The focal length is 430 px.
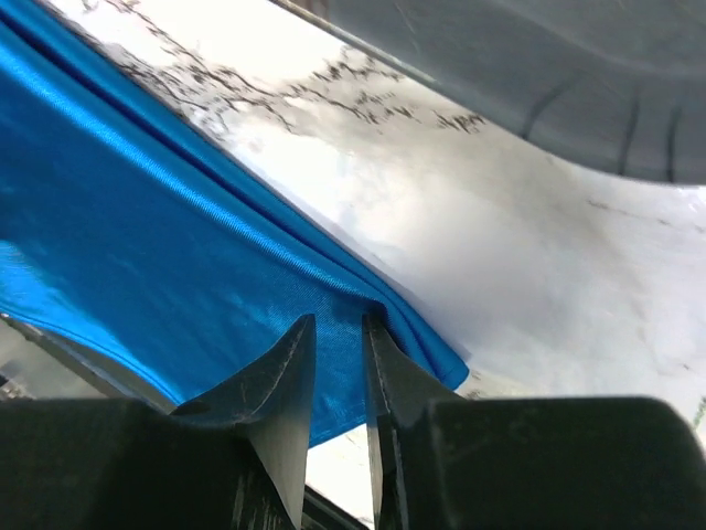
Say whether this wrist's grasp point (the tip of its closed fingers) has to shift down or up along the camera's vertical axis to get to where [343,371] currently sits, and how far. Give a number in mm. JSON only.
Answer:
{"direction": "down", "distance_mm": 22}

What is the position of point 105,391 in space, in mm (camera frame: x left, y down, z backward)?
(251, 124, -430)

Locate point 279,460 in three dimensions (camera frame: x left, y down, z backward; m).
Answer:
(0.016, 0.039, -0.088)

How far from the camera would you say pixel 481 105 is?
0.068m

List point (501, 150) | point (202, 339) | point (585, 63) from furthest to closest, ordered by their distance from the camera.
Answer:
point (202, 339) > point (501, 150) > point (585, 63)

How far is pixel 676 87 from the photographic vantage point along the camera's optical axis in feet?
0.220

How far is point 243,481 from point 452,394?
0.040 m

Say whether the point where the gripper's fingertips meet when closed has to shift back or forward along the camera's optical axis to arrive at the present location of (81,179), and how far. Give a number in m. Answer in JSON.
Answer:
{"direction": "forward", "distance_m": 0.023}

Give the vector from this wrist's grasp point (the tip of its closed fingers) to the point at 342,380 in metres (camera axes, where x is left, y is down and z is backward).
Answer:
(-0.001, 0.026, -0.027)

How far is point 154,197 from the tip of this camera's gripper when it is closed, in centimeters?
8.2

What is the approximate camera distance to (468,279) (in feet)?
0.391

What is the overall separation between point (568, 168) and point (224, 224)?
0.105 m

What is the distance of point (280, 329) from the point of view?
0.578ft

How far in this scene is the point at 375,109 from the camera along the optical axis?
10.1 centimetres

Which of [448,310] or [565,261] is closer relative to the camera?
[565,261]

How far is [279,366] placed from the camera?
98 mm

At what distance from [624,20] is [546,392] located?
102 mm

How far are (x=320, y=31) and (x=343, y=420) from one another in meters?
0.157

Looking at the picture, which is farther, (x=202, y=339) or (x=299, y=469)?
(x=202, y=339)

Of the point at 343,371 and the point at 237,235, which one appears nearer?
the point at 237,235

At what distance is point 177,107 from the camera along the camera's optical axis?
0.435 ft

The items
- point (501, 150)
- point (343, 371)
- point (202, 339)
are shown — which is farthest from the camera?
point (202, 339)

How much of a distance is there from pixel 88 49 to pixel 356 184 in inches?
3.78

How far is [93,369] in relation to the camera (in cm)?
40.2

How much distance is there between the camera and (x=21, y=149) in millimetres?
174

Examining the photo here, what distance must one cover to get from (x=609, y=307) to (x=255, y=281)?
116 mm

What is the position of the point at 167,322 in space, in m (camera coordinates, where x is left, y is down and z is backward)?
(0.099, 0.029, -0.226)
